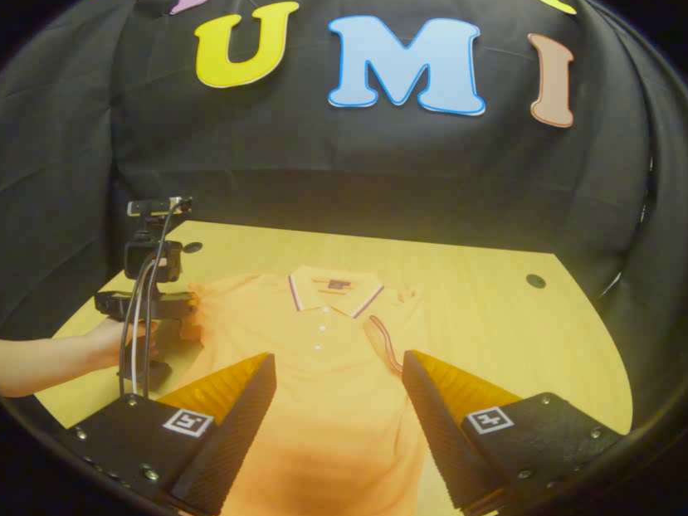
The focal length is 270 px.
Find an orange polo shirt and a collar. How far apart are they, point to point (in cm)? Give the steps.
Orange polo shirt: pixel (332, 374), depth ≈ 33.1 cm
Collar: pixel (358, 287), depth ≈ 49.5 cm
Difference in the image plane ≈ 12.2 cm
Depth difference = 49.5 − 33.1 = 16.4 cm
Distance = √(difference in the image plane² + depth difference²) = √(12.2² + 16.4²) = 20.4 cm
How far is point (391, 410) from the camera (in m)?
0.28
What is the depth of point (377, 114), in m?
0.53
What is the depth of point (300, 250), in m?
0.62
